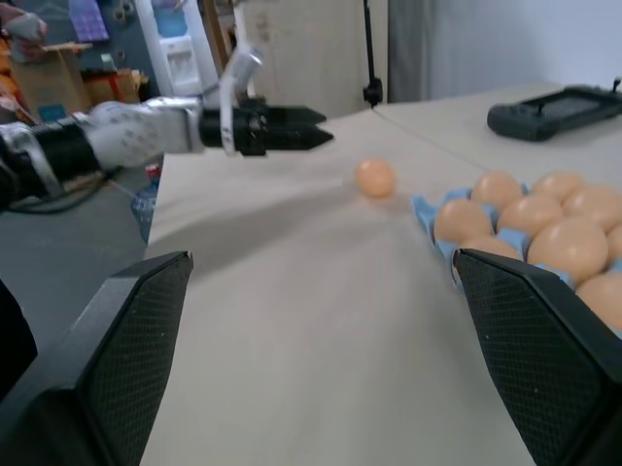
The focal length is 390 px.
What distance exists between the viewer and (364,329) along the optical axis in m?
0.263

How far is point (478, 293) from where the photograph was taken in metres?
0.093

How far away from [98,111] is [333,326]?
308 mm

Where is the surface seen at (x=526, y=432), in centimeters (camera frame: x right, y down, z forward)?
(4.2, 3.8, 7.2)

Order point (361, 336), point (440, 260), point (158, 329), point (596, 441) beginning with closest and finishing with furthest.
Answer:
point (596, 441) → point (158, 329) → point (361, 336) → point (440, 260)

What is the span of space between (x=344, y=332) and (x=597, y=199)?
0.680 ft

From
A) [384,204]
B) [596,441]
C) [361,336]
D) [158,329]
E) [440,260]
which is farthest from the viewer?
[384,204]

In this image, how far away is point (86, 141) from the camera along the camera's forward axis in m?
0.359

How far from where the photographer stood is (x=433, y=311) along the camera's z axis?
0.889ft

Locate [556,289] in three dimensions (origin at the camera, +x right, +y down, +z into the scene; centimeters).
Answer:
(4.7, 1.1, 7.2)

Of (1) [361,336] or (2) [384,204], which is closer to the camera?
(1) [361,336]

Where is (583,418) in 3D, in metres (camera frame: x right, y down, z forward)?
(0.043, 0.029, 0.059)

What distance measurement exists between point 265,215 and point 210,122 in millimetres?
116

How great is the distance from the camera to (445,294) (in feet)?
0.932

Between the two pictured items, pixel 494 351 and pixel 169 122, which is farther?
pixel 169 122

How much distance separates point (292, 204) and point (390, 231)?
0.439 ft

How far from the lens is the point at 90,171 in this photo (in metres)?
0.370

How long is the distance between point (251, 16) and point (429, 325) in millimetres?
1015

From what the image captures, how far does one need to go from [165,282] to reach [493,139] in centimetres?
57.9

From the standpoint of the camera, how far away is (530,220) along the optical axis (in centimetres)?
27.1

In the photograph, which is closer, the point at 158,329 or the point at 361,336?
the point at 158,329

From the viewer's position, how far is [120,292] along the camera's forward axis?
7.1 centimetres

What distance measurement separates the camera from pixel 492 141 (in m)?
0.551
